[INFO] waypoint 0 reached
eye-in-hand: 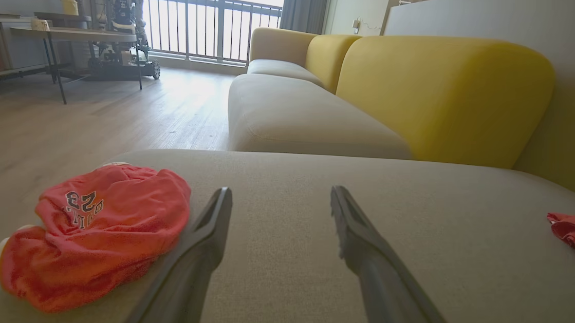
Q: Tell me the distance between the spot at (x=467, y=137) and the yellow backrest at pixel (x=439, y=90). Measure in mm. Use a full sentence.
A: The spot at (x=467, y=137) and the yellow backrest at pixel (x=439, y=90) sit about 171 millimeters from each other.
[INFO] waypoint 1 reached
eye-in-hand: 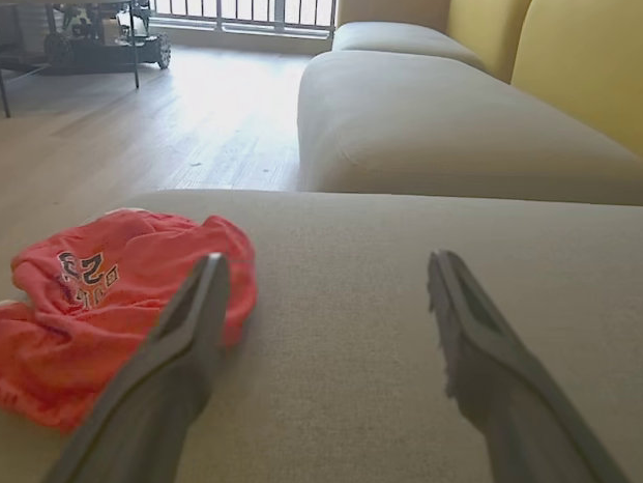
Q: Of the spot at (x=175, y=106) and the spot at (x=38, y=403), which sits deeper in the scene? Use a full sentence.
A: Comparing how far the spot at (x=175, y=106) and the spot at (x=38, y=403) are from the camera, the farther is the spot at (x=175, y=106).
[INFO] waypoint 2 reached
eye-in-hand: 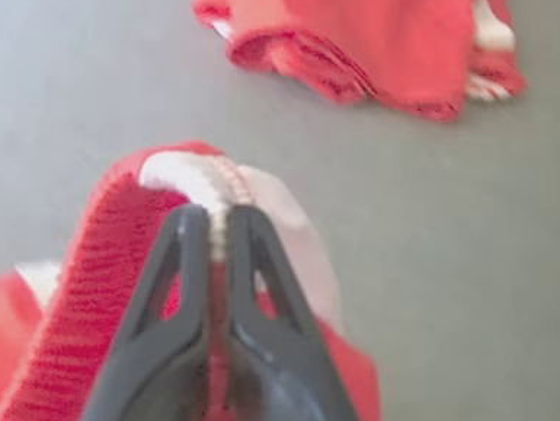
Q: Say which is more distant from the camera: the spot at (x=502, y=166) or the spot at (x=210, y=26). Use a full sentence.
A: Looking at the spot at (x=502, y=166) and the spot at (x=210, y=26), the one further back is the spot at (x=210, y=26).
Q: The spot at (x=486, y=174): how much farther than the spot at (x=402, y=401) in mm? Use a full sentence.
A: The additional distance from the camera to the spot at (x=486, y=174), beyond the spot at (x=402, y=401), is 84 millimeters.
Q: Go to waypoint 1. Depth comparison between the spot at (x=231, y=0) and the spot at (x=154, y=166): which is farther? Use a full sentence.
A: For the spot at (x=231, y=0) versus the spot at (x=154, y=166), the deeper object is the spot at (x=231, y=0).
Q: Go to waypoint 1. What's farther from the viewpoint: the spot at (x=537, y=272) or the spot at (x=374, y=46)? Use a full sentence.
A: For the spot at (x=537, y=272) versus the spot at (x=374, y=46), the deeper object is the spot at (x=374, y=46).
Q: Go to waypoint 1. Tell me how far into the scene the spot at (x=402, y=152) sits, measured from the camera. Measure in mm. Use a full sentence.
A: Measured from the camera, the spot at (x=402, y=152) is 777 millimeters away.
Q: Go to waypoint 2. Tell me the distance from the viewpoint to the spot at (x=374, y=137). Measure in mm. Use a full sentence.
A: The z-distance from the camera to the spot at (x=374, y=137) is 376 millimeters.
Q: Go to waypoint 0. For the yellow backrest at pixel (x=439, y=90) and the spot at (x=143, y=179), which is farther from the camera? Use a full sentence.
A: Of the yellow backrest at pixel (x=439, y=90) and the spot at (x=143, y=179), the one farther from the camera is the yellow backrest at pixel (x=439, y=90).
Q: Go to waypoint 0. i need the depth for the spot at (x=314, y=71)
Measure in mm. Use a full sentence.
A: From the lens, the spot at (x=314, y=71) is about 2387 millimeters away.
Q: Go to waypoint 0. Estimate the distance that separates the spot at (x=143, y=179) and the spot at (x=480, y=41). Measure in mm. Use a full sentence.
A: The 3D distance between the spot at (x=143, y=179) and the spot at (x=480, y=41) comes to 941 millimeters.
